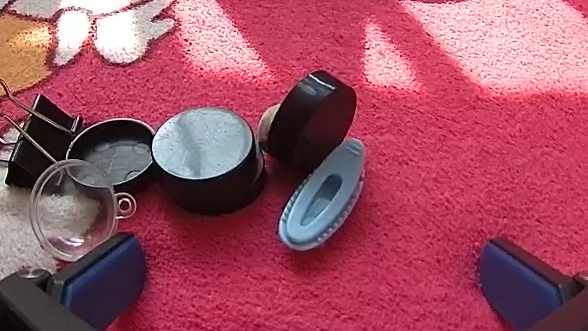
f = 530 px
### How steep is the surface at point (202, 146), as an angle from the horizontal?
3°.

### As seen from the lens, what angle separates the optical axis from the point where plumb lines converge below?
39°.

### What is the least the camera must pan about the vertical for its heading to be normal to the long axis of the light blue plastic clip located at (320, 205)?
51°.

